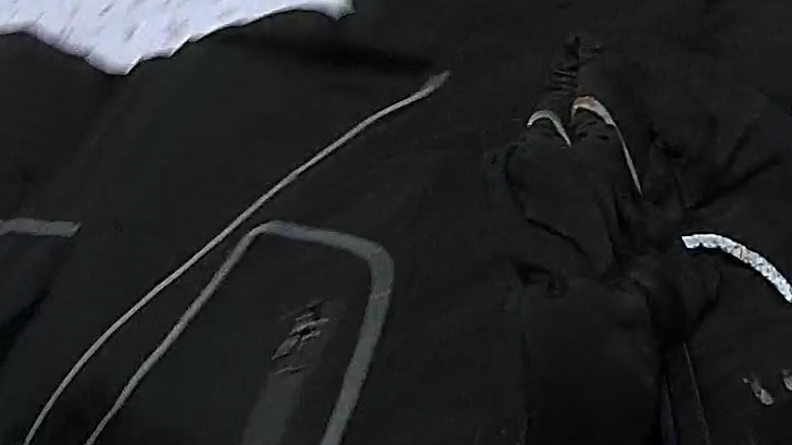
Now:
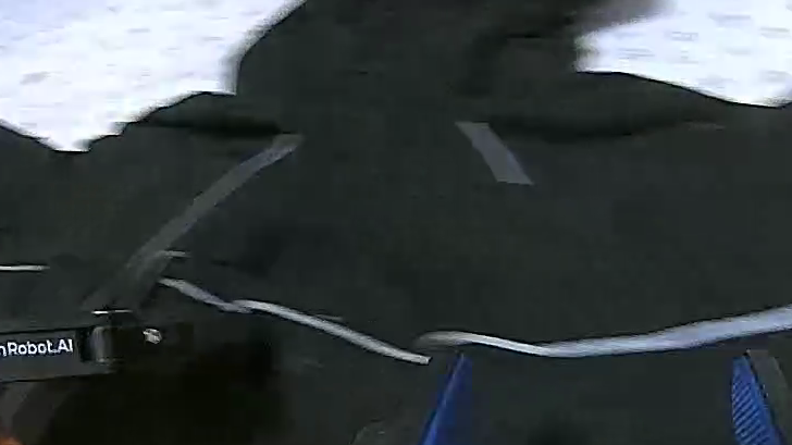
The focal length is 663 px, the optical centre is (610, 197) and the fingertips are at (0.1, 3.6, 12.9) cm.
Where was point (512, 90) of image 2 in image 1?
[742, 53]
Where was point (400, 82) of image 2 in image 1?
[584, 20]
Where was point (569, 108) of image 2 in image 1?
out of view
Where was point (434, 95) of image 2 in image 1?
[633, 43]
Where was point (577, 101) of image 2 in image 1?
out of view
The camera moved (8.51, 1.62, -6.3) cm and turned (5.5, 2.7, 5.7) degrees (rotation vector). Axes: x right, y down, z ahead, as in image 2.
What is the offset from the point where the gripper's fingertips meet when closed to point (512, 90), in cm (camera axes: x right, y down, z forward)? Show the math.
In image 1: (742, 53)
Lens distortion: small
Corrected for the turn = (742, 53) rotated by (-5.5, -2.7, -5.7) degrees = (696, 109)
Disparity in x = 696 - 512 = 184 px
Pixels from centre = 696 - 610 = 86 px
Depth = (focal length * move right - pixels from centre * move ahead) / disparity = (663 * 8.51 - 86 * (-6.3)) / 184 = (5642.13 - (-541.8)) / 184 = 6183.93 / 184 = 33.6 cm
Right of the camera = (x - centre x) * depth / focal length = (512 - 610) * 33.6 / 663 = -5.0 cm
Down from the camera = (y - centre y) * depth / focal length = (90 - 197) * 33.6 / 663 = -5.4 cm
Offset = (right, down, depth) - fingertips = (-5.0, -5.4, 33.6) - (0.1, 3.6, 12.9) = (-5.1, -9.0, 20.7) cm
Would closing now pinch that exact spot? no
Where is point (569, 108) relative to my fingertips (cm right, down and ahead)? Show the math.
In image 1: out of view, so can't triangulate
Depth: about 31.9 cm
Right of the camera = (x - centre x) * depth / focal length = (569 - 610) * 31.9 / 663 = -2.0 cm
Down from the camera = (y - centre y) * depth / focal length = (108 - 197) * 31.9 / 663 = -4.3 cm
Offset = (right, down, depth) - fingertips = (-2.0, -4.3, 31.9) - (0.1, 3.6, 12.9) = (-2.1, -7.9, 19.0) cm
Would closing now pinch that exact spot? no
